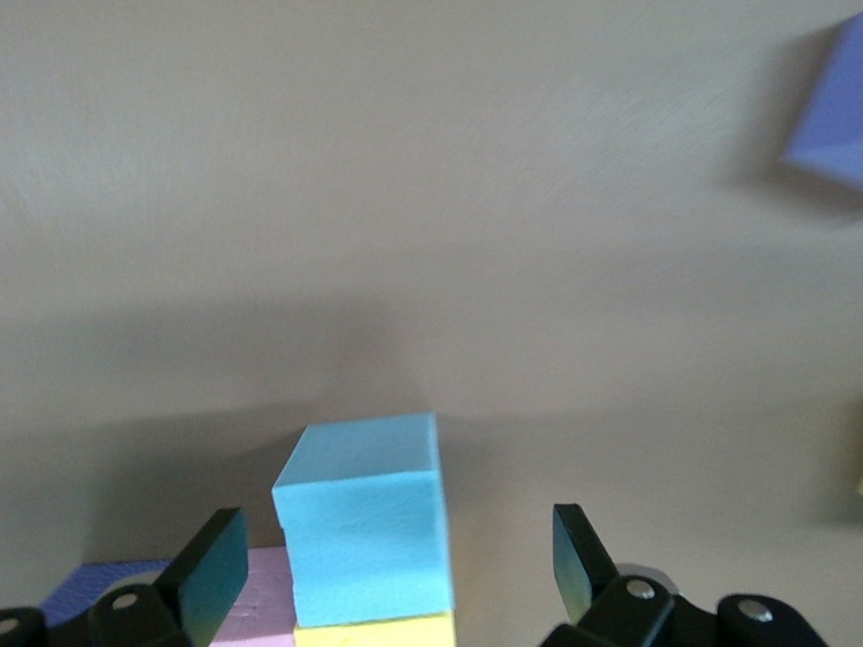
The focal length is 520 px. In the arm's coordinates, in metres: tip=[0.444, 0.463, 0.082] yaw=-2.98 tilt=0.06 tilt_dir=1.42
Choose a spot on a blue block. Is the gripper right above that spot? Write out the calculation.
Blue block: pixel (358, 491)
Going straight down, the gripper lands at: (404, 481)
Error right in the image ≈ -0.017 m
Error up in the image ≈ -0.002 m
Image right, in the arm's axes = (cos(yaw), sin(yaw)) = (cos(-2.98), sin(-2.98)) = (-0.987, -0.161)
Image up, in the arm's axes = (-sin(yaw), cos(yaw)) = (0.161, -0.987)
Move = error right × image right + error up × image up = -0.017 × (-0.987, -0.161) + (-0.002) × (0.161, -0.987) = (0.016, 0.005) m
New position = tip + move = (0.444, 0.463) + (0.016, 0.005) = (0.460, 0.468) m
Length of the move = √(0.016² + 0.005²) = 0.017 m
Lined up (within 0.02 m)? 0.017 < 0.02, so yes
